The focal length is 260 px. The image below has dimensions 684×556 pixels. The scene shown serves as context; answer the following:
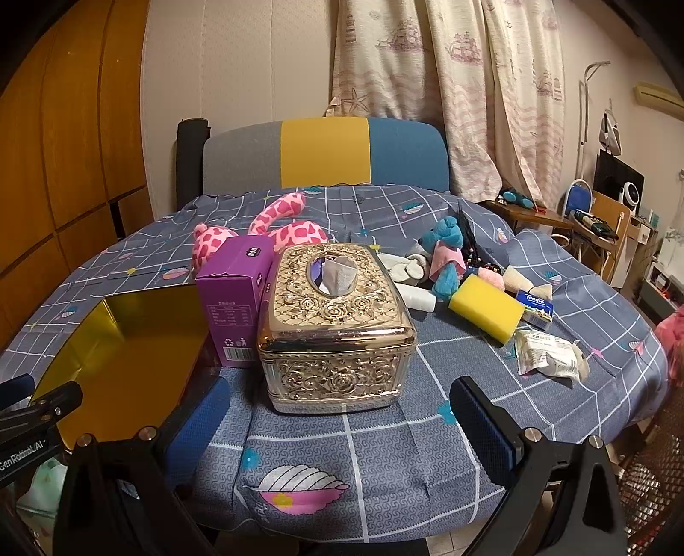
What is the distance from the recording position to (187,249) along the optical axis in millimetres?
575

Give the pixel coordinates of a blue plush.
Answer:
(446, 252)

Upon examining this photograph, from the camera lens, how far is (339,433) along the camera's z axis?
21.3cm

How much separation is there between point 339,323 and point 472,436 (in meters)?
0.120

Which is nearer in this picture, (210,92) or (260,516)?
(260,516)

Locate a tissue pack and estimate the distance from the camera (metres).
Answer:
(535, 304), 0.340 metres

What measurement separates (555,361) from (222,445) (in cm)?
38.1

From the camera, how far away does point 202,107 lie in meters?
0.978

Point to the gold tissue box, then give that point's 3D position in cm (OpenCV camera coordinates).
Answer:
(333, 316), at (-0.4, 1.3, 19.0)

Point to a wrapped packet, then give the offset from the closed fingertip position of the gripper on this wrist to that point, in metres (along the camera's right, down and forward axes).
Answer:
(546, 355), offset (0.257, 0.033, 0.117)

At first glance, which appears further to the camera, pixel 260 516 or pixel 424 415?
pixel 424 415

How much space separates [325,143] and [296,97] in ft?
1.314

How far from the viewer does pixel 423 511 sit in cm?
15.4

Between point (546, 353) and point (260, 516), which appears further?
point (546, 353)

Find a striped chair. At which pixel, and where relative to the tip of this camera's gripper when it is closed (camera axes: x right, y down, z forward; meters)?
(324,153), offset (-0.063, -0.644, 0.853)

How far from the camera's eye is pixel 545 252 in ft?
1.800

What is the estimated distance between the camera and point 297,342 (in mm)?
178

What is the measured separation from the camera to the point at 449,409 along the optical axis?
0.227m

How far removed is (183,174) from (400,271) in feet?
3.993

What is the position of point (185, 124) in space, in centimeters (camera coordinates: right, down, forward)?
(-76.4, -86.7, 92.2)

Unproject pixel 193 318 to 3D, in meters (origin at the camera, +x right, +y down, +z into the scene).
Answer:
(-0.221, 0.030, 0.354)

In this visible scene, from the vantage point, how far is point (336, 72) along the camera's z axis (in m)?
0.940

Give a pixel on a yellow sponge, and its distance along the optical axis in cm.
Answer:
[487, 307], 31.5 cm
